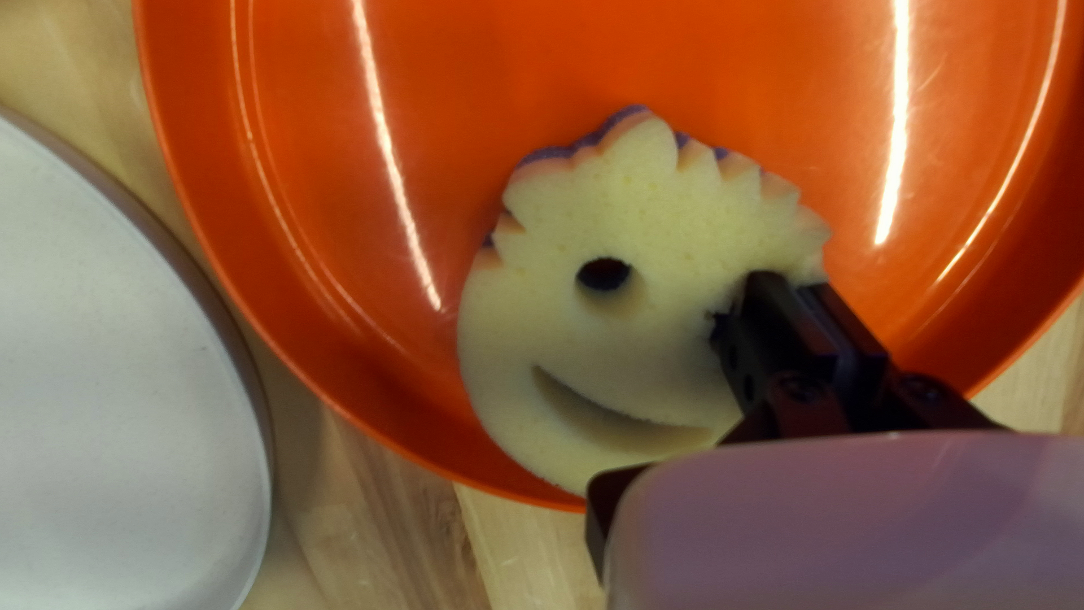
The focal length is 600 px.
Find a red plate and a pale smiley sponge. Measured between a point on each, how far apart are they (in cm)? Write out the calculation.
Red plate: pixel (352, 113), depth ~ 17.2 cm
Pale smiley sponge: pixel (645, 217), depth ~ 14.5 cm
Gap across the image ~ 8.6 cm
Depth gap = 17.2 - 14.5 = 2.7 cm
Straight-line distance = sqrt(gap across the image**2 + depth gap**2) = sqrt(8.6**2 + 2.7**2) = 9.0 cm
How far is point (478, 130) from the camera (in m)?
0.172
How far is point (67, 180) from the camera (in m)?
0.187
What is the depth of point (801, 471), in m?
0.076
